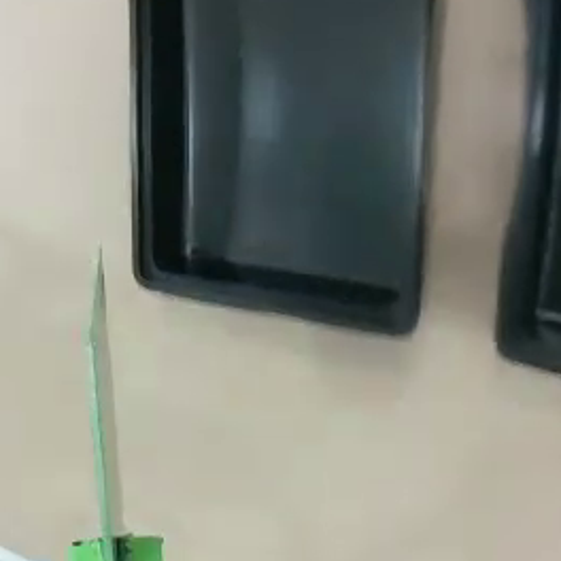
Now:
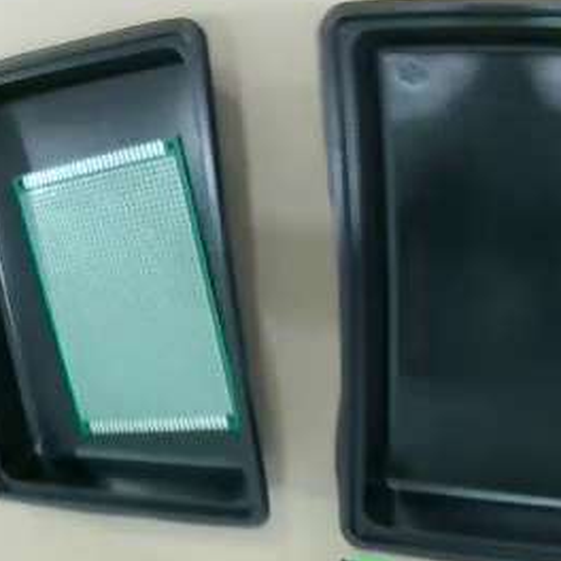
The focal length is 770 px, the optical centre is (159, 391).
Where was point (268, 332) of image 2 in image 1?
[443, 156]
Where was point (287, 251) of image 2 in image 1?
[471, 84]
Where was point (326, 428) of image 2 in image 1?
[483, 253]
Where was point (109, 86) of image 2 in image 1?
out of view
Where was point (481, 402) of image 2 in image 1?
out of view
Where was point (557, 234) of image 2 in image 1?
out of view
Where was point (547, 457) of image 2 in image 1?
out of view
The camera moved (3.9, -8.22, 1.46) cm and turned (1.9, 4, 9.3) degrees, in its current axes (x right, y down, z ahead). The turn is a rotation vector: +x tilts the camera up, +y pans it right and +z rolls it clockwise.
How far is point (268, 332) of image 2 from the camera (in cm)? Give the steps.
Same point in image 1: (443, 156)
Lens distortion: too large to triangulate
Estimated depth ~ 29.3 cm
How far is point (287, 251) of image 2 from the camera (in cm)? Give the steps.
Same point in image 1: (471, 84)
Lens distortion: too large to triangulate
Estimated depth ~ 27.8 cm
